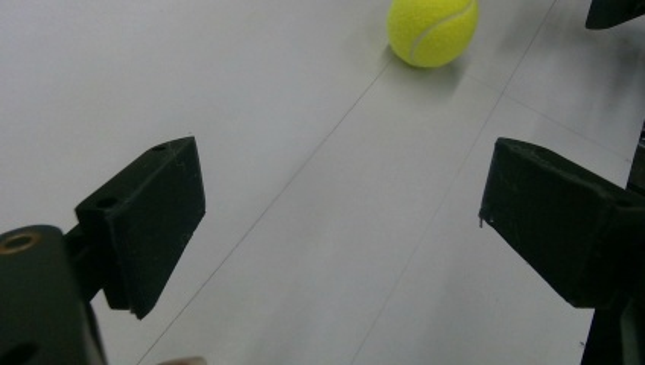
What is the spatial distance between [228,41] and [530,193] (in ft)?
0.855

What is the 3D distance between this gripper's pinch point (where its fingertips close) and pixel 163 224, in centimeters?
5.4

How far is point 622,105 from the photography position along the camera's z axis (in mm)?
281

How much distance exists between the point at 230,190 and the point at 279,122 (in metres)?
0.063

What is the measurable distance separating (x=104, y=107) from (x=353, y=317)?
0.727 ft

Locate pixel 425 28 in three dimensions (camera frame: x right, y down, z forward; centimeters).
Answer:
(7.2, -10.9, 23.1)

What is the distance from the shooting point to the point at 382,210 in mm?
218

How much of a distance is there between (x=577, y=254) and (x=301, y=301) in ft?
0.478

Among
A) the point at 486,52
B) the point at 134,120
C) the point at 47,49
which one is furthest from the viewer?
the point at 486,52

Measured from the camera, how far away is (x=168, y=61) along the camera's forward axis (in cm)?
25.7

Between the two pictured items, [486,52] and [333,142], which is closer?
[333,142]

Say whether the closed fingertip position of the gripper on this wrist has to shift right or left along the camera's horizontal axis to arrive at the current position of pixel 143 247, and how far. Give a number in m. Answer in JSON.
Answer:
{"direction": "left", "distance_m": 0.044}

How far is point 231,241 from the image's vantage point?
199 mm

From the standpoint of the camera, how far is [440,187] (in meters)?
0.230

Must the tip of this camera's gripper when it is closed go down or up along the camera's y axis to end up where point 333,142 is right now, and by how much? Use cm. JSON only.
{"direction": "up", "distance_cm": 2.5}

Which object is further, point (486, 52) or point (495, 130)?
point (486, 52)

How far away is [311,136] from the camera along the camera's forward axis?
0.239 metres

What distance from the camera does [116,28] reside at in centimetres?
26.9

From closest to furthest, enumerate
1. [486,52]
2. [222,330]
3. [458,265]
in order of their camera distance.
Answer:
[222,330], [458,265], [486,52]

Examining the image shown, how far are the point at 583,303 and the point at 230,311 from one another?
6.34 inches

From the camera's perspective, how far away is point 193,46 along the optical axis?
0.267m

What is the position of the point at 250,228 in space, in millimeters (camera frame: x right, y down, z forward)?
(-45, 28, 204)

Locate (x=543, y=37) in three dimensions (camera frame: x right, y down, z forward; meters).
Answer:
(0.212, -0.139, 0.313)

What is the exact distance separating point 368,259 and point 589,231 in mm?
144

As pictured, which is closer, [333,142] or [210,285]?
[210,285]

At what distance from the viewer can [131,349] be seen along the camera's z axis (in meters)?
0.169

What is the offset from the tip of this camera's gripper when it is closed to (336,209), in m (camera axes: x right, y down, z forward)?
(0.005, 0.022, 0.108)
